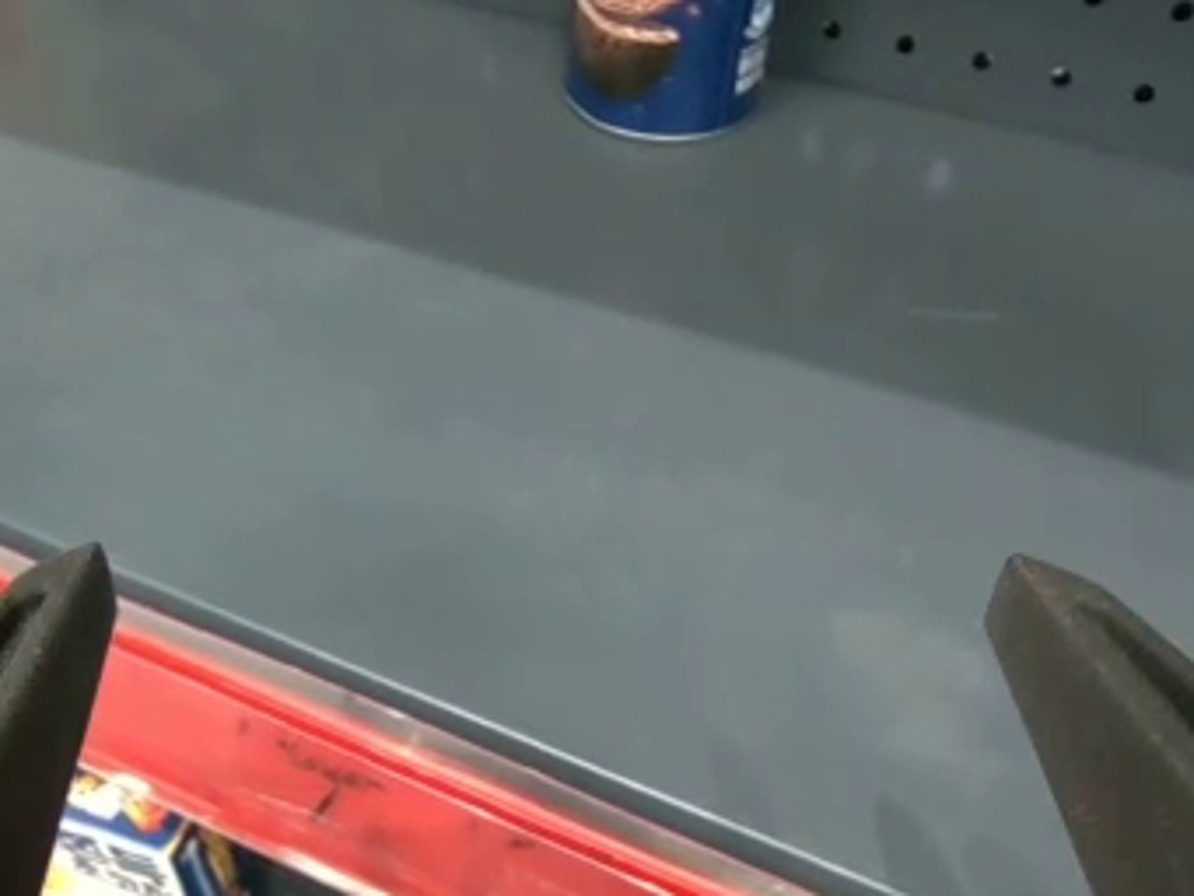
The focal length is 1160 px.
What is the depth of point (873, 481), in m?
0.29
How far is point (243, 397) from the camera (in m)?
0.30
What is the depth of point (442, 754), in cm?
24.2
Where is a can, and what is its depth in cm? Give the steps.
Position in the image: (667, 47)
Endpoints: (568, 66), (765, 66)
Span in the image = 765 - 568 = 197 px
Actual span: about 6.5 cm
Depth = focal length * actual span / span in the image = 1160 * 6.5 / 197 = 38.3 cm
